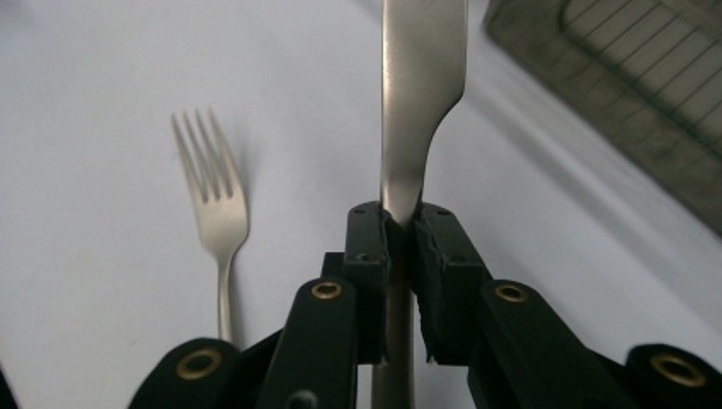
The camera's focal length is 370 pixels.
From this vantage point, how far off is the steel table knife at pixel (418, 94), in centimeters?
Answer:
8.3 cm
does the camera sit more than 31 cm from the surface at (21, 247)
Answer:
nope
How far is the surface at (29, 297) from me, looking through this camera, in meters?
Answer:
0.164 m
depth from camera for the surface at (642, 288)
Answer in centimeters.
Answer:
14.5 cm
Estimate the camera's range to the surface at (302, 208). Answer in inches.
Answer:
6.5 in
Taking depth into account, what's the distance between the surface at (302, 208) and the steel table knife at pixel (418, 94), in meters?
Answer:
0.095 m
